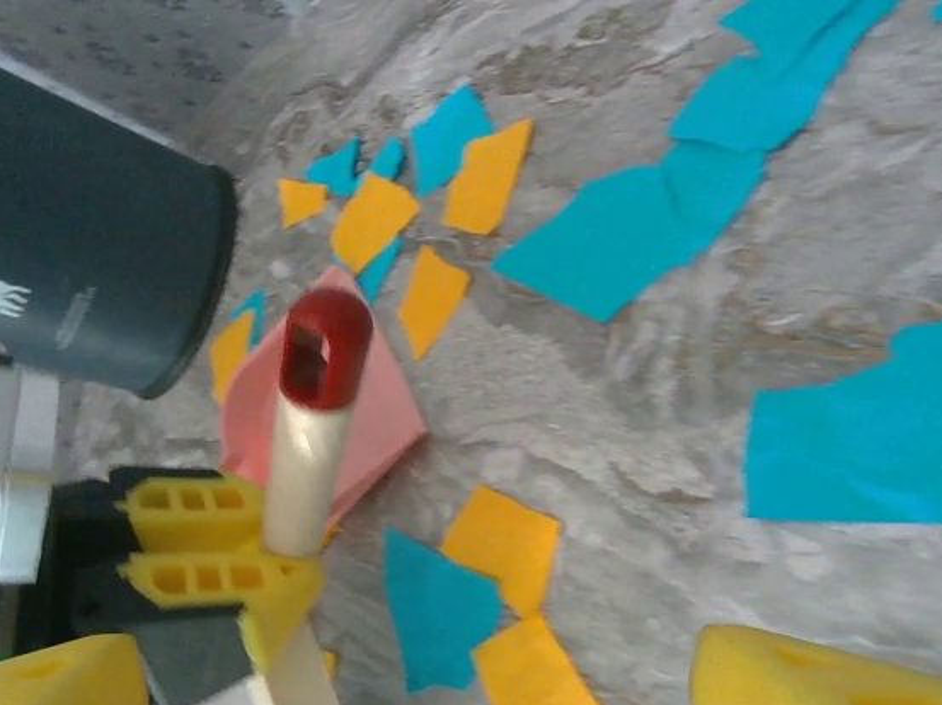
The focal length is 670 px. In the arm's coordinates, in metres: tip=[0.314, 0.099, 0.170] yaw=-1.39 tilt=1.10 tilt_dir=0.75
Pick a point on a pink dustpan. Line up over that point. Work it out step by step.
Pink dustpan: at (385, 426)
Going straight down, the gripper lands at: (807, 669)
Error right in the image ≈ -0.179 m
Error up in the image ≈ 0.128 m
Image right, in the arm's axes = (cos(yaw), sin(yaw)) = (cos(-1.39), sin(-1.39)) = (0.180, -0.984)
Image up, in the arm's axes = (-sin(yaw), cos(yaw)) = (0.984, 0.180)
Move = error right × image right + error up × image up = -0.179 × (0.180, -0.984) + 0.128 × (0.984, 0.180) = (0.094, 0.199) m
New position = tip + move = (0.314, 0.099) + (0.094, 0.199) = (0.408, 0.298) m
Length of the move = √(0.094² + 0.199²) = 0.220 m
Lined up to begin with (within 0.02 m)? 0.220 ≥ 0.02, so no
